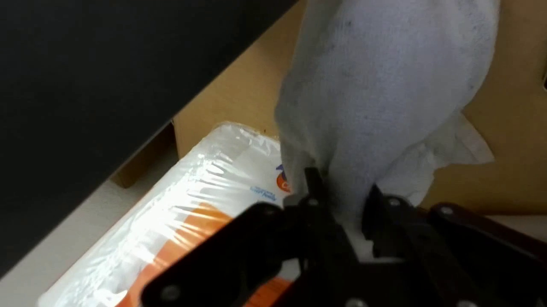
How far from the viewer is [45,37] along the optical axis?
0.321ft

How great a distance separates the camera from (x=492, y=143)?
11.63 inches

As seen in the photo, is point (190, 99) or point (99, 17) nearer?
point (99, 17)

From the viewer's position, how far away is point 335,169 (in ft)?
0.476

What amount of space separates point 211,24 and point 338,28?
6.8 cm

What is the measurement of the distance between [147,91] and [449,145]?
0.283m

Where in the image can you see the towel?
[390,94]

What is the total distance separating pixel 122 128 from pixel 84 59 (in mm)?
31

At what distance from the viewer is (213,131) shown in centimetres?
46.8

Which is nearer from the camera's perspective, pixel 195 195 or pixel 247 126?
pixel 195 195

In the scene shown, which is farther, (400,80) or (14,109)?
(400,80)

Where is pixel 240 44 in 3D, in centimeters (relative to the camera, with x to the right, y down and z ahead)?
(-2.2, -6.8, 19.3)

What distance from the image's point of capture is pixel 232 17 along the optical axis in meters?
0.179

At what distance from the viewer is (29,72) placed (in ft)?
0.315

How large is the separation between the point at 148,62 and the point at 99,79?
0.024 meters

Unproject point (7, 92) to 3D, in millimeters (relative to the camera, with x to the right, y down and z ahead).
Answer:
(-79, -18, 92)

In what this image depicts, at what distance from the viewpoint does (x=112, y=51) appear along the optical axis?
0.119 metres

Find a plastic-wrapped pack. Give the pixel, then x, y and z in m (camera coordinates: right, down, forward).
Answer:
(197, 214), at (-0.087, 0.066, 0.350)

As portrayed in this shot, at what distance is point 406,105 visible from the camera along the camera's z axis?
0.446ft
